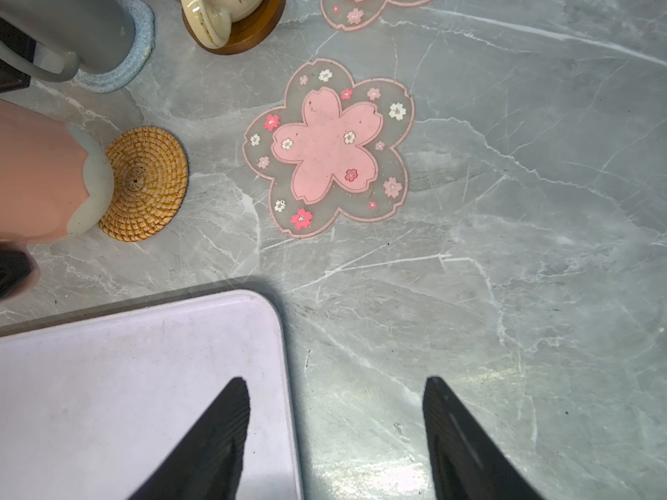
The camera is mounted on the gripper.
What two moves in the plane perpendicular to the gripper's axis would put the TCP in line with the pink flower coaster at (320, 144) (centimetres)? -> 1.7 to the left, 2.1 up
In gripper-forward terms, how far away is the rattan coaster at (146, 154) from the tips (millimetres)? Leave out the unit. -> 232
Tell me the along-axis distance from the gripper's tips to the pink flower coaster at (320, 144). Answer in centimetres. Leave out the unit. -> 20.9
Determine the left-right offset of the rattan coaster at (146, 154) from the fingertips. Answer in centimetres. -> 18.9 to the left
